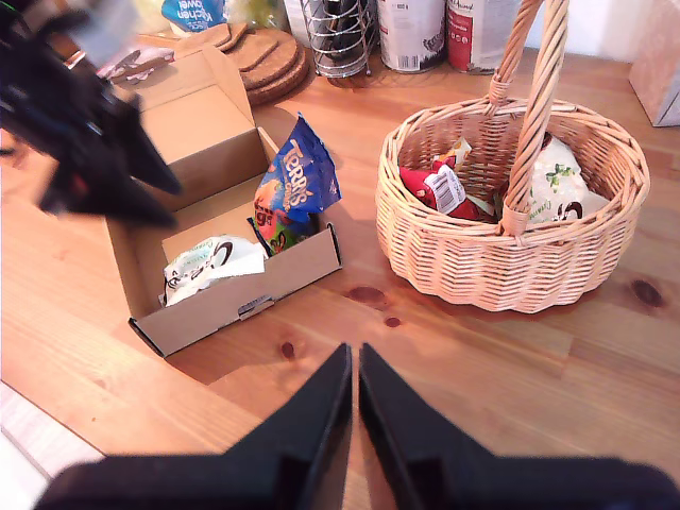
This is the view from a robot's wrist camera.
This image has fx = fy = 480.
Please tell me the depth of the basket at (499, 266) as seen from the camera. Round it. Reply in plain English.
Looking through the camera, the basket at (499, 266) is about 37 centimeters away.
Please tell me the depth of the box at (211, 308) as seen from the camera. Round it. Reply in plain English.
Looking through the camera, the box at (211, 308) is about 44 centimeters away.
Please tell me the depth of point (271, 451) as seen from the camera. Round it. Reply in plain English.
Looking through the camera, point (271, 451) is about 8 centimeters away.
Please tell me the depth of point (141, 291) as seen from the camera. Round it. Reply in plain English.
Looking through the camera, point (141, 291) is about 50 centimeters away.
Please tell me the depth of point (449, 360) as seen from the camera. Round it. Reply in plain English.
Looking through the camera, point (449, 360) is about 42 centimeters away.
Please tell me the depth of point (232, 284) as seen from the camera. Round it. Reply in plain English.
Looking through the camera, point (232, 284) is about 43 centimeters away.
